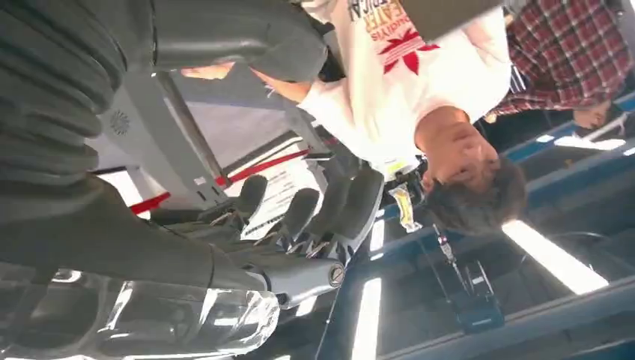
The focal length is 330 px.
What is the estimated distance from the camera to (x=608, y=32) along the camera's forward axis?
6.010ft

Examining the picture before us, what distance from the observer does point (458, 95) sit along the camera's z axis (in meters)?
0.803

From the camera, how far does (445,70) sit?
30.96 inches

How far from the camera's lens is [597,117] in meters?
1.989

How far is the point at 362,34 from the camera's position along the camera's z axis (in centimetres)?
79.7

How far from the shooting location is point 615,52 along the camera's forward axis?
1848mm

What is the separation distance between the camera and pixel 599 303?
2.140m

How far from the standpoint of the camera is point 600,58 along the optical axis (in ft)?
6.106

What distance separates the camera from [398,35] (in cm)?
78.7
